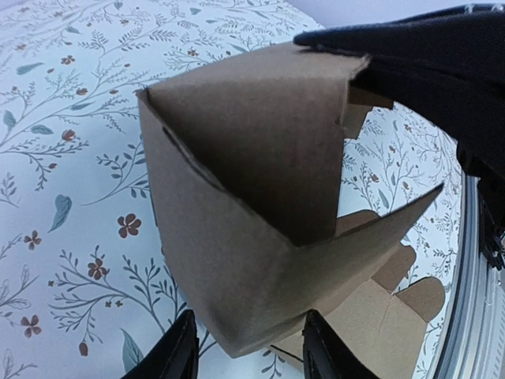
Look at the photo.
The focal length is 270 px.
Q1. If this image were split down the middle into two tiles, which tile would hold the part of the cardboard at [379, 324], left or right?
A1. Right

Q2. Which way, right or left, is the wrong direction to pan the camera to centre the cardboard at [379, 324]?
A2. Left

